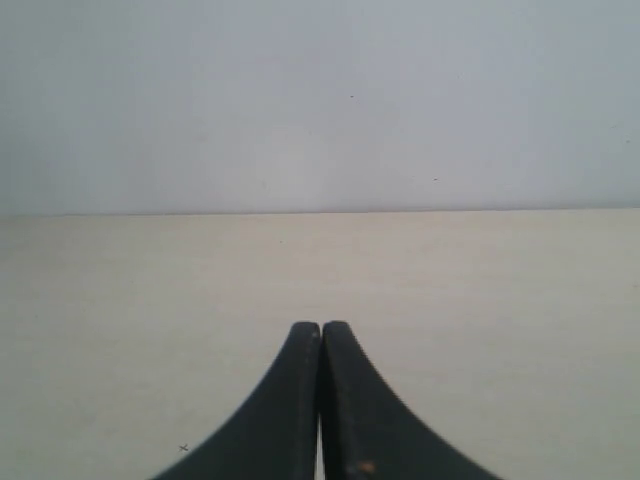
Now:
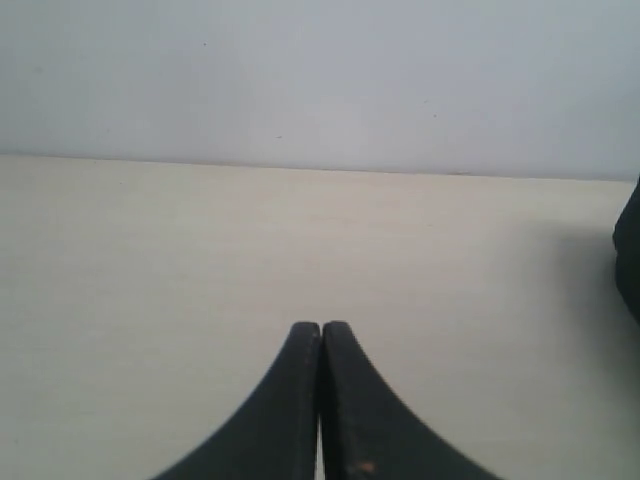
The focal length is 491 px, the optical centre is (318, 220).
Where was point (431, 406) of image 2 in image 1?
out of view
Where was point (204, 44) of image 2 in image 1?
[354, 97]
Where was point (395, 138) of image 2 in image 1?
[578, 170]
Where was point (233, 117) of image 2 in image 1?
[387, 164]
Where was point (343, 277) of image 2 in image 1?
[536, 365]
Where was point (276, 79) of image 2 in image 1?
[432, 122]
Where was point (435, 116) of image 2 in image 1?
[631, 142]
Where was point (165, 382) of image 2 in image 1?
out of view
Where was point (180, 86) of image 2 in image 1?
[332, 140]
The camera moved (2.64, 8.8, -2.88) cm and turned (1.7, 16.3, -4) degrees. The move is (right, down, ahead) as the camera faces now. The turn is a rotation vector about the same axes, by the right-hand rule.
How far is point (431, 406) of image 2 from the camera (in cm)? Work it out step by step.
Match in image 1: out of view, so can't triangulate
Depth ≈ 35.3 cm
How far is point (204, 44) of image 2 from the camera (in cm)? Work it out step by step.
Match in image 1: (354, 97)
Lens distortion: small
Corrected for the turn = (354, 97) rotated by (-1.7, -16.3, 4) degrees = (221, 108)
Parallax in y = 108 − 44 = 64 px
Pixels from centre = 108 − 220 = -112 px
Depth = (focal length × move down − pixels from centre × move ahead) / parallax = (491 × 8.8 − (-112) × (-2.88)) / 64 = (4320.8 − 322.56) / 64 = 3998.24 / 64 = 62.5 cm
